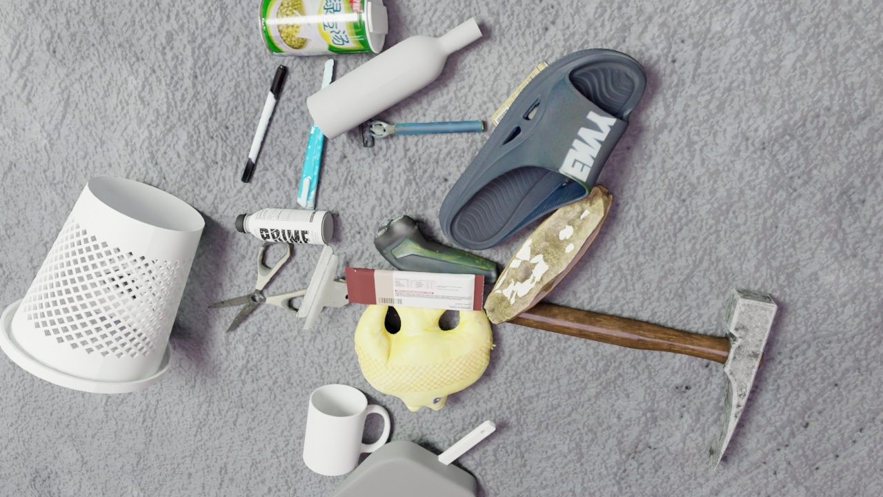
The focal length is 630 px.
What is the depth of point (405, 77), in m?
0.65
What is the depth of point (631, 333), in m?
0.72
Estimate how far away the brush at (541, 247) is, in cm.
70.0
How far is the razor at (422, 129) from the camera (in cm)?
70.6
